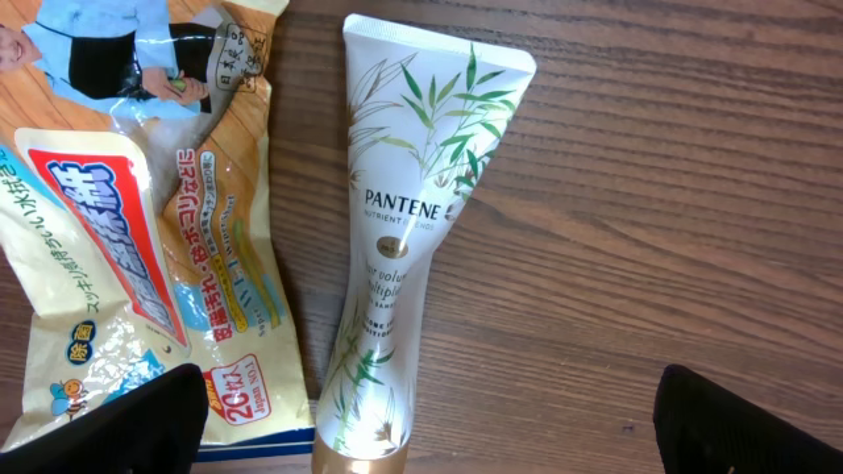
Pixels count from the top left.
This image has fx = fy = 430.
[request] To touch the packet at x=136, y=90 and then the tube, should the gripper travel to the left or right?
[reply] right
[request] Suppose the image is rotated so its right edge becomes the top edge. Would the tube be above or below the packet at x=136, y=90?
[reply] above
